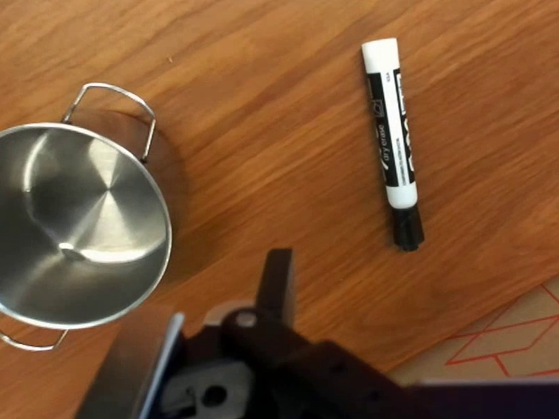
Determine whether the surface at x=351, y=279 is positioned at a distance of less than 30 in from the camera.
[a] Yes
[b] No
[a] Yes
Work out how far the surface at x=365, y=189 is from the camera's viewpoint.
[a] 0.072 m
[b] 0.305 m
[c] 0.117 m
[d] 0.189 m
[b] 0.305 m
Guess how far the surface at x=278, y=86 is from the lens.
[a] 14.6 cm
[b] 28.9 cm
[b] 28.9 cm
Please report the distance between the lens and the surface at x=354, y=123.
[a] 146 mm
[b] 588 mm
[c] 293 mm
[c] 293 mm
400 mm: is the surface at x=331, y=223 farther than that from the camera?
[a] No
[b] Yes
[a] No
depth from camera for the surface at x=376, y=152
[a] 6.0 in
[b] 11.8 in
[b] 11.8 in
